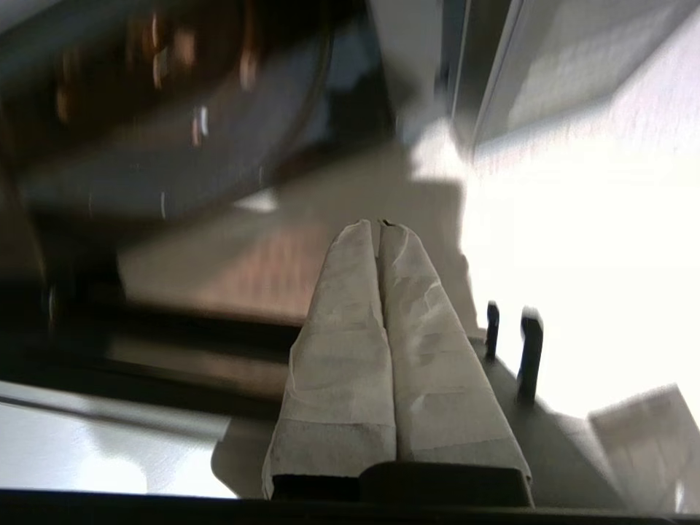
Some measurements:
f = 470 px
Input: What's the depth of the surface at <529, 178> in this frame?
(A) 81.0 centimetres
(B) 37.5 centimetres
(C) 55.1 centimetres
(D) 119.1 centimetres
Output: B
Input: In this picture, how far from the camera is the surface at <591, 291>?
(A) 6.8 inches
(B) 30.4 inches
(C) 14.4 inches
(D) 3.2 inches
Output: C
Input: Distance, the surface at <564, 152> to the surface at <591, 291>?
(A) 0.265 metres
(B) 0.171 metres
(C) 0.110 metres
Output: C
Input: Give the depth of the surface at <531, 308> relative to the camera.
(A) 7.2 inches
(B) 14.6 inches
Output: B
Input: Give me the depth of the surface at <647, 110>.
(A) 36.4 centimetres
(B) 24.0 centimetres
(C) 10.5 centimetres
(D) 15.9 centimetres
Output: A
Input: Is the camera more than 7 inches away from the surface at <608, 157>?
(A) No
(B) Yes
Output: B
